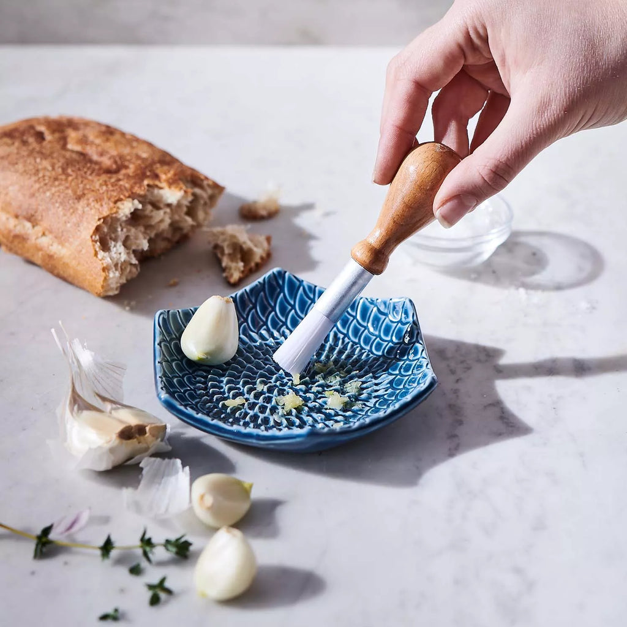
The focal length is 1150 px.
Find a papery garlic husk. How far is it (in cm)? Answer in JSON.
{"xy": [103, 414], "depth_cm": 46.1}
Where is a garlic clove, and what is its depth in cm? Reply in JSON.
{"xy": [112, 436], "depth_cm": 44.9}
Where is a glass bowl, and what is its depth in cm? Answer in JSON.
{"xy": [463, 237], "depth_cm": 57.0}
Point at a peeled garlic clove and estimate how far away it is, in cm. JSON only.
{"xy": [225, 566], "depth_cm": 41.2}
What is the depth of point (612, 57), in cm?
46.9
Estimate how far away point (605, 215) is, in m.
0.632
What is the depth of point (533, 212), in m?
0.637
